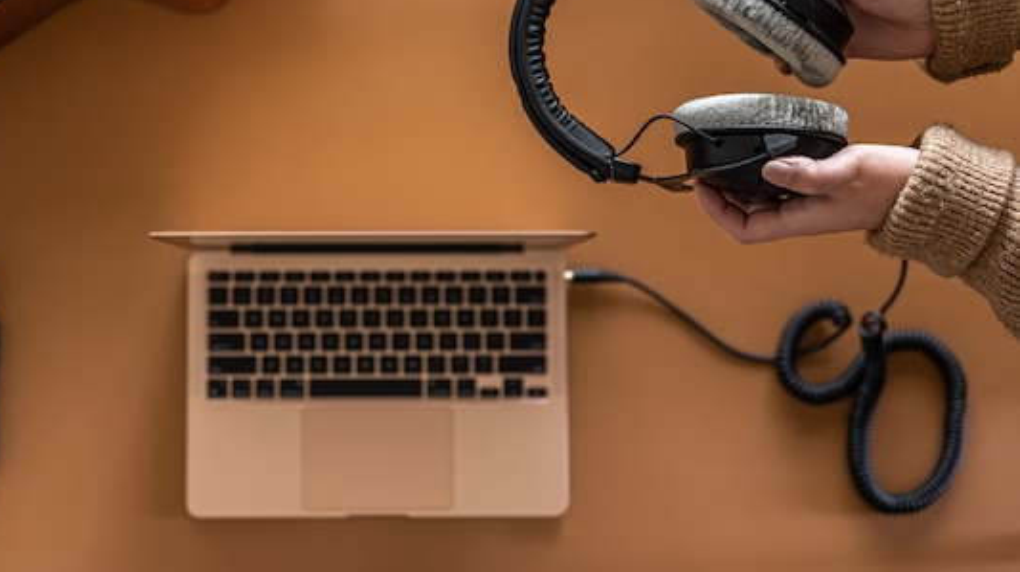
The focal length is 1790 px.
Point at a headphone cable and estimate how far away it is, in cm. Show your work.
Pixel: (848, 379)
Endpoints: (573, 268), (963, 444)
Size in the image = sqrt((963 - 573)**2 + (444 - 268)**2) = 428 px
True size ~ 33.9 cm
Depth = focal length * true size / size in the image = 1790 * 33.9 / 428 = 141.8 cm
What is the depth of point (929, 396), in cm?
144.2
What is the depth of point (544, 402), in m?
1.40
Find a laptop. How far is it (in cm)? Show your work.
Pixel: (377, 374)
Endpoints: (190, 374), (565, 374)
Size in the image = 565 - 190 = 375 px
True size ~ 29.4 cm
Depth = focal length * true size / size in the image = 1790 * 29.4 / 375 = 140.3 cm
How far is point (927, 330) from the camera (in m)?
1.45
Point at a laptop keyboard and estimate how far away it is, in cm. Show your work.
Pixel: (377, 335)
Endpoints: (209, 335), (546, 335)
Size in the image = 546 - 209 = 337 px
True size ~ 26.4 cm
Depth = focal length * true size / size in the image = 1790 * 26.4 / 337 = 140.2 cm
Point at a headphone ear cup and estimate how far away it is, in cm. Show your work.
Pixel: (760, 113)
Endpoints: (672, 113), (848, 115)
Size in the image = sqrt((848 - 672)**2 + (115 - 113)**2) = 176 px
True size ~ 11.3 cm
Depth = focal length * true size / size in the image = 1790 * 11.3 / 176 = 114.9 cm
